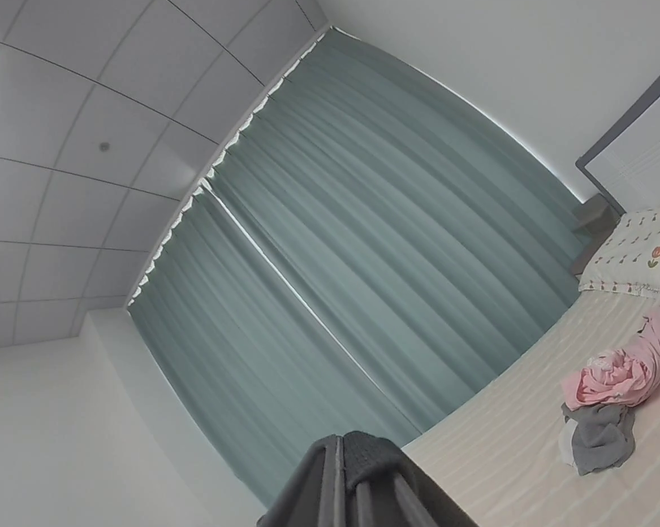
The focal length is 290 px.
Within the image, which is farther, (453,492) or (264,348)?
(264,348)

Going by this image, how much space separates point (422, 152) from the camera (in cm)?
176.3

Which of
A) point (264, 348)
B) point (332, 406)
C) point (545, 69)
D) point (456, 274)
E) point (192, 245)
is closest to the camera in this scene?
point (545, 69)

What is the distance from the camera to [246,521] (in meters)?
1.838

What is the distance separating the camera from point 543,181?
1.494 metres

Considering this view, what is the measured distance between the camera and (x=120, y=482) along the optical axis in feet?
5.305

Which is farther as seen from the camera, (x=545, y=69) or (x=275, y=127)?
(x=275, y=127)

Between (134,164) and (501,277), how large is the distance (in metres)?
2.551

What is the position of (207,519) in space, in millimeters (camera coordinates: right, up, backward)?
(-981, -1976, -1682)

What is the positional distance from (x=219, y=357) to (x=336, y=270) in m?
1.243

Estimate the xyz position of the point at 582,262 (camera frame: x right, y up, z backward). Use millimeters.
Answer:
(1374, 31, -1282)

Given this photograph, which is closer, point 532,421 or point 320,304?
point 532,421

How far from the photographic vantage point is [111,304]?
257.2 centimetres

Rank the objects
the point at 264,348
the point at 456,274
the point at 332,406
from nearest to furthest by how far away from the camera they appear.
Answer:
the point at 456,274 < the point at 332,406 < the point at 264,348

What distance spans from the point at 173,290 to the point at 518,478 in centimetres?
275.4

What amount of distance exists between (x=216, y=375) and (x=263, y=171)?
1695 mm

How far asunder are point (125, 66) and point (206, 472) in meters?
2.985

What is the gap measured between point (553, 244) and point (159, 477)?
3.343m

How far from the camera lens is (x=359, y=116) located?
6.325ft

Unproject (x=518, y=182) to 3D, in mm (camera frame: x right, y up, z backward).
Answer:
(1124, 504, -1550)

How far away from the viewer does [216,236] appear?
231.3 centimetres

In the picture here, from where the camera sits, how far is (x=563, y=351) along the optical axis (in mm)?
893

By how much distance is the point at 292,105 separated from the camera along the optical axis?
2.134m
